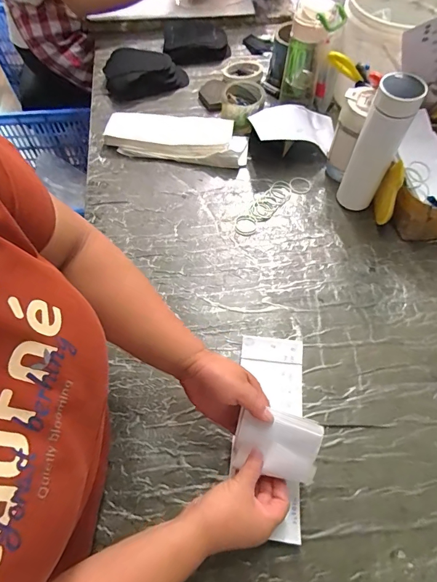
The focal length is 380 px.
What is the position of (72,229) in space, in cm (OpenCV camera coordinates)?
(-15.9, -6.7, 40.8)

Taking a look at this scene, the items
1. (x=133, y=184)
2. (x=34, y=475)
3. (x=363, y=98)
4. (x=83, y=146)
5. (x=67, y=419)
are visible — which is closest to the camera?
(x=34, y=475)

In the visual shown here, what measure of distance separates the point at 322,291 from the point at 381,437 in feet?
0.769

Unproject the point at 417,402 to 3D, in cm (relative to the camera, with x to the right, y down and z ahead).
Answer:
(28.4, 15.9, 53.6)

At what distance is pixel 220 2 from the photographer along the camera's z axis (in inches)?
40.01

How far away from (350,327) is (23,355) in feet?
1.595

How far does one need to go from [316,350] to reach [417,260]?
25.7cm

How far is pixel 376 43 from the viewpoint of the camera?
2.247ft

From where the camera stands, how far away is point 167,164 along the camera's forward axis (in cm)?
76.2

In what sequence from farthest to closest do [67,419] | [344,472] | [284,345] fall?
1. [284,345]
2. [344,472]
3. [67,419]

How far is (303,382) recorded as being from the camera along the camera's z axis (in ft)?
1.809

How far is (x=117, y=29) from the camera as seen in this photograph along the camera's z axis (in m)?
0.990

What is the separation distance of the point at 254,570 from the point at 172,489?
0.131 m

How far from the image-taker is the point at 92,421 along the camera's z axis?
0.969 ft

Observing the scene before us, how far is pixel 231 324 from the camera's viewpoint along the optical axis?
0.596 m

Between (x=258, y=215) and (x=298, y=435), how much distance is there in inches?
16.22

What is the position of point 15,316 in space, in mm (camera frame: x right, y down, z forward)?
(-131, 16, 242)

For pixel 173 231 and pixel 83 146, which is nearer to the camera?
pixel 173 231

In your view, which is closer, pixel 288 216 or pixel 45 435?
pixel 45 435

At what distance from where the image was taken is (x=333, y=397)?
54.0 centimetres

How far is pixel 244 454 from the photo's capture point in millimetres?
457

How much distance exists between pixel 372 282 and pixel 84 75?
0.991 m

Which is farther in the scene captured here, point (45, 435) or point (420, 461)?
point (420, 461)
